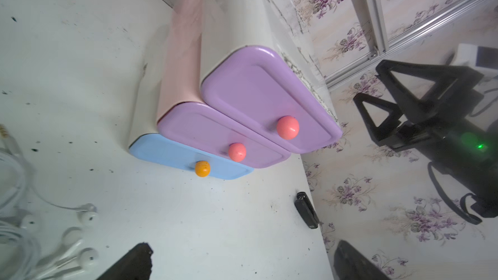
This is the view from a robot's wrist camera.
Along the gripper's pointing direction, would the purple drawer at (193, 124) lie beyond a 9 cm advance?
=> Yes.
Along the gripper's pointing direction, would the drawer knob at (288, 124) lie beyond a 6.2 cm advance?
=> Yes.
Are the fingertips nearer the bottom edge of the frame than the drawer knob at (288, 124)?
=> Yes.
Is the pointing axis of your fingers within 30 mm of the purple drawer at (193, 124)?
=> No.
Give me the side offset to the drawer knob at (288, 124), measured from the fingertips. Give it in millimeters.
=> Right 47 mm.
